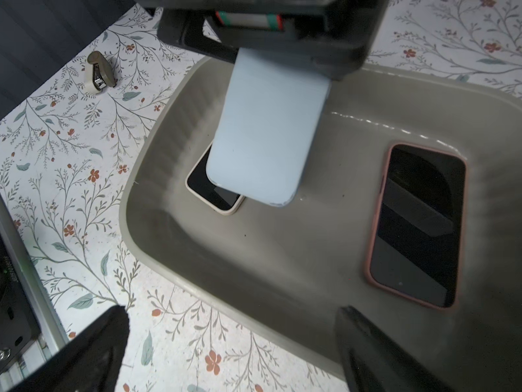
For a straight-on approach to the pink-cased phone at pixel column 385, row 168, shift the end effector 17 centimeters right and 0 centimeters up.
